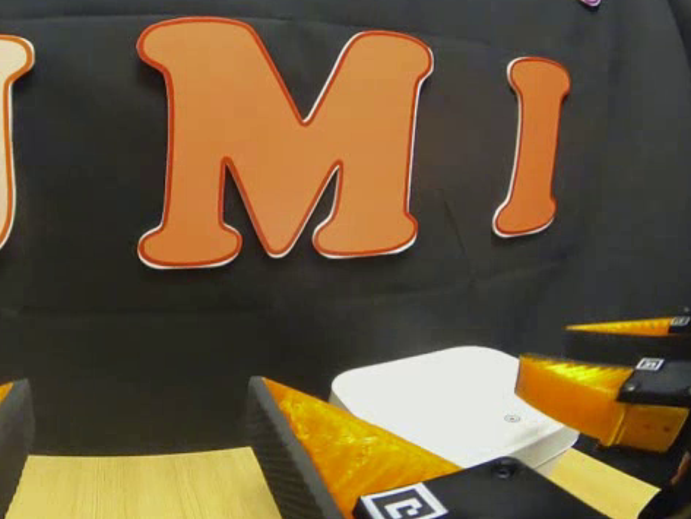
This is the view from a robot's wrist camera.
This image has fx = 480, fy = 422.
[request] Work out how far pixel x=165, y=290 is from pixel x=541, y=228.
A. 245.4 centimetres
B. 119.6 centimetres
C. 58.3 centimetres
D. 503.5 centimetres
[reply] C
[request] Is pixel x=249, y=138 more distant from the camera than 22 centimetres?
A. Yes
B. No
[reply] A
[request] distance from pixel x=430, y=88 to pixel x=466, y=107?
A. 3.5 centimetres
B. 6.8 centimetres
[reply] B
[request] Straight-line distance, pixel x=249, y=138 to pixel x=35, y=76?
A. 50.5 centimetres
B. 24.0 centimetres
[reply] B
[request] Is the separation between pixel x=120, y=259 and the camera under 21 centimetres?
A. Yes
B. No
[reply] B
